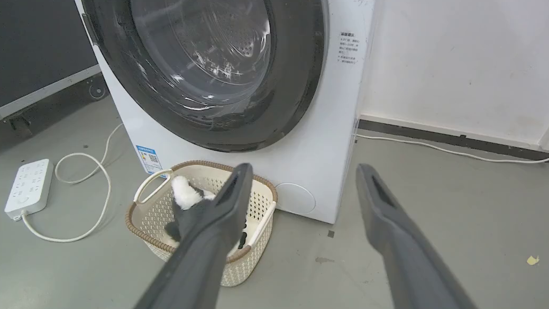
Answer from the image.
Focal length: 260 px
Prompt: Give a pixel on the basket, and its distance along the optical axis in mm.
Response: (x=155, y=222), 653 mm

